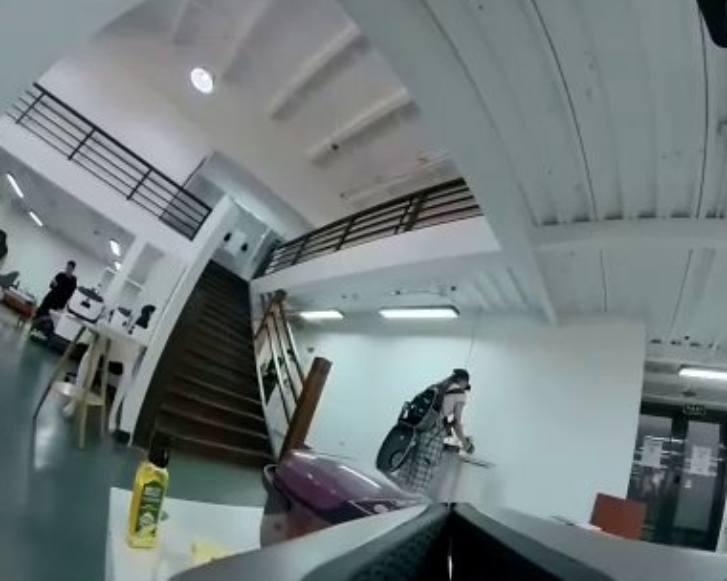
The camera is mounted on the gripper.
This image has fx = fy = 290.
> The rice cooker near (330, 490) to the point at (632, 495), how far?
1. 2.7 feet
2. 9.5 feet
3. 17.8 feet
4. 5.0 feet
3. 17.8 feet
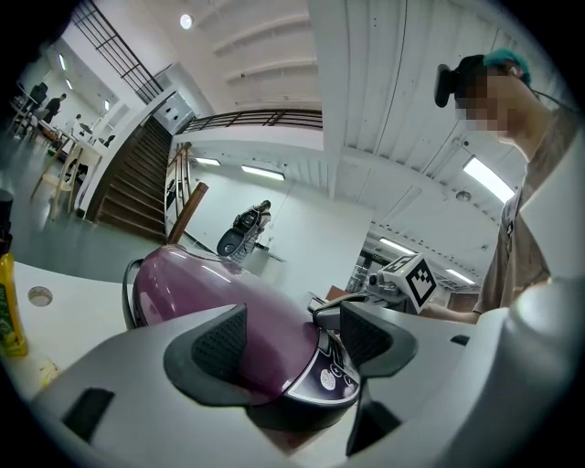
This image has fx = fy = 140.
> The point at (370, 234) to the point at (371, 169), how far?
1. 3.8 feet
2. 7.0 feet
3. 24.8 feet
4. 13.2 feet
2. 7.0 feet
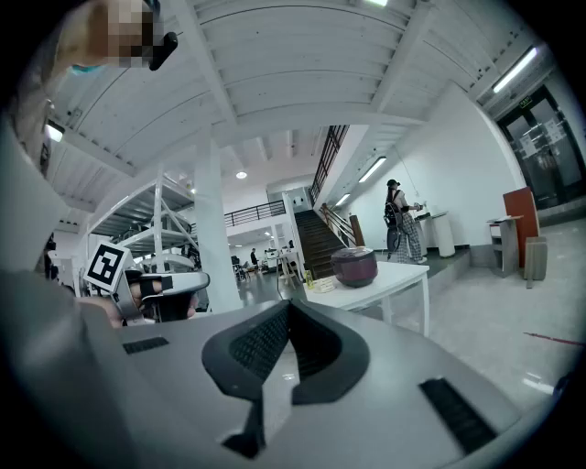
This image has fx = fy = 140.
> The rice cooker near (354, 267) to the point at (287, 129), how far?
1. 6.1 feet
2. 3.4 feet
1. 6.1 feet
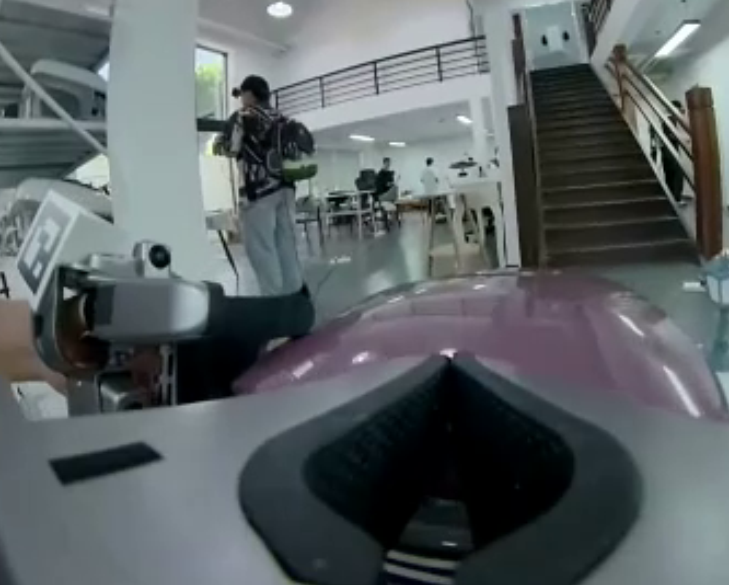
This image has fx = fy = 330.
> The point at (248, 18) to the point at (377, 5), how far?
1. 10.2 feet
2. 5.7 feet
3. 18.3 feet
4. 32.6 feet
1. 10.2 feet
